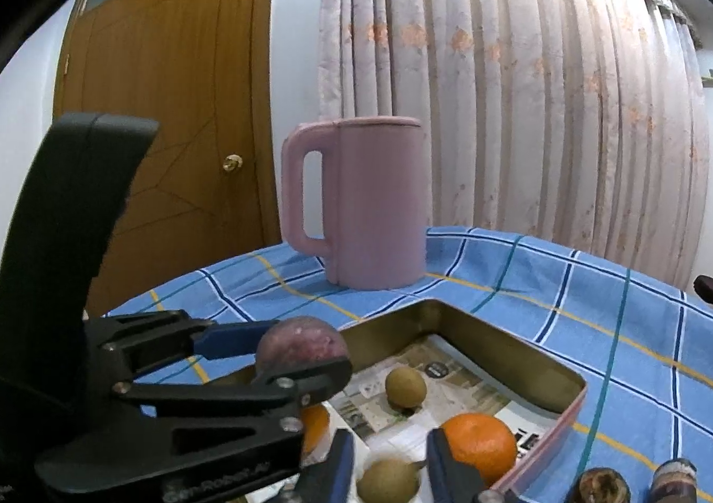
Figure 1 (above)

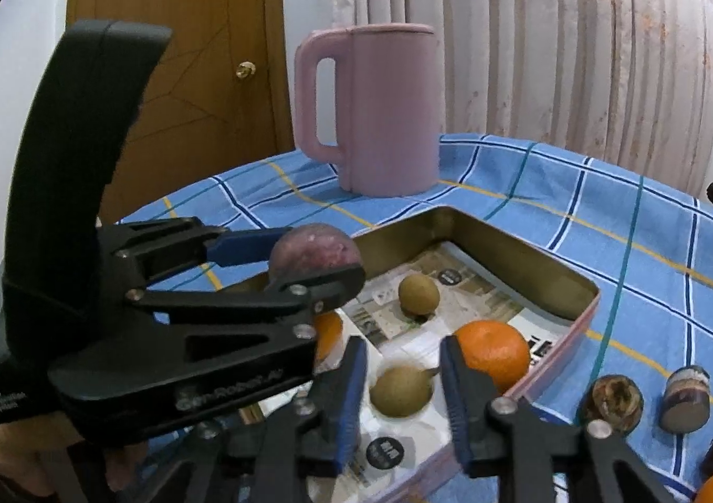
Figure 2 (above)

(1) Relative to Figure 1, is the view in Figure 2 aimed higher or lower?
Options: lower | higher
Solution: lower
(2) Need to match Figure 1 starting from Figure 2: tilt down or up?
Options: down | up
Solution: up
